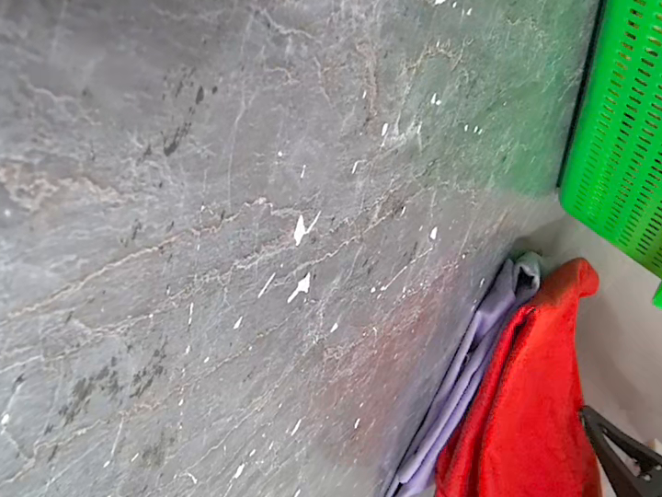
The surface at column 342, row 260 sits 8.4 inches from the camera.
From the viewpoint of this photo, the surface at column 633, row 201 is 17.4 inches away.
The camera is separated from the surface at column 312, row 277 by 7.8 inches.
